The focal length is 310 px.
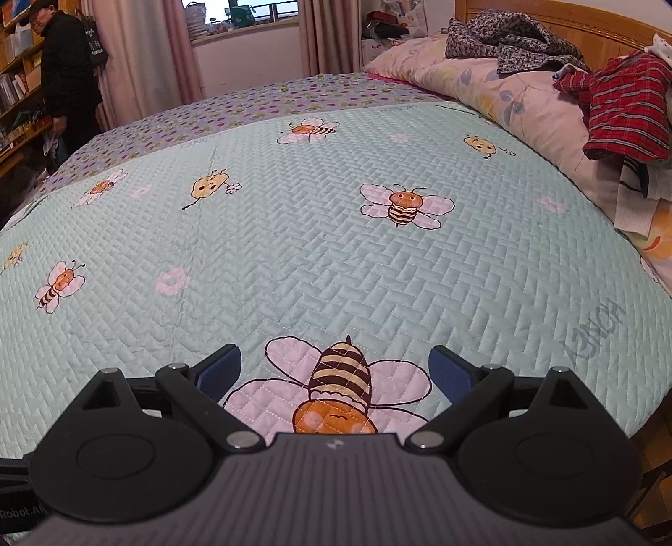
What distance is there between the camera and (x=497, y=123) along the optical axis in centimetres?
72.1

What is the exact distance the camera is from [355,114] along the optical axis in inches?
31.24

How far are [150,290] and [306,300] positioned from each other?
0.679 ft

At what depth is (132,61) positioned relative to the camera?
1.503 meters

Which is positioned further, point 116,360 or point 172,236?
point 172,236

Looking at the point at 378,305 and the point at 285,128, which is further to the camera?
the point at 285,128

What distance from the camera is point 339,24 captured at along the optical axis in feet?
5.990

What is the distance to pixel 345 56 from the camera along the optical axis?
6.565 feet

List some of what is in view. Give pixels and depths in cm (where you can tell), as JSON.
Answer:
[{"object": "wooden headboard", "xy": [563, 21]}, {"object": "dark speckled garment", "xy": [512, 38], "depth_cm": 62.8}, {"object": "red plaid garment", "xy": [626, 113]}, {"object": "quilt", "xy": [293, 261], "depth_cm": 37.0}]

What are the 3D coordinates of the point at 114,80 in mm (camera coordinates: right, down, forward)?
(-1652, -1432, 1548)

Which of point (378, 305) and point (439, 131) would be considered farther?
point (439, 131)

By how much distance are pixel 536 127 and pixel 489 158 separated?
6.91 inches

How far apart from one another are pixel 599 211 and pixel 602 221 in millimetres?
43

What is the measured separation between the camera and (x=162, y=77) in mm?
1716

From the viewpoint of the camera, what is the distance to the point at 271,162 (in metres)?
0.588

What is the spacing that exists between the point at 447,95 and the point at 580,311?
1.016 meters

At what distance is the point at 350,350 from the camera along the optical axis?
27.6cm

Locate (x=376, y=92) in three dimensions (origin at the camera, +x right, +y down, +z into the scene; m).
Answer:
(0.149, -0.679, 1.038)
